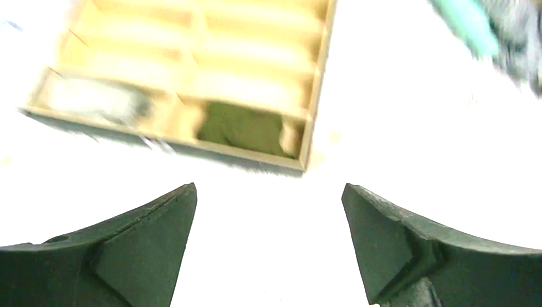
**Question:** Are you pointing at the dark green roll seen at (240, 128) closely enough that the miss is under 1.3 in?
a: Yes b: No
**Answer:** b: No

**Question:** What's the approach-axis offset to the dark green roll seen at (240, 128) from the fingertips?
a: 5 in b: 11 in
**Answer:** a: 5 in

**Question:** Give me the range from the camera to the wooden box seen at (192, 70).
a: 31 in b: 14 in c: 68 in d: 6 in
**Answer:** b: 14 in

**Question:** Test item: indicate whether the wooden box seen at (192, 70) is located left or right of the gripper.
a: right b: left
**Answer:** b: left

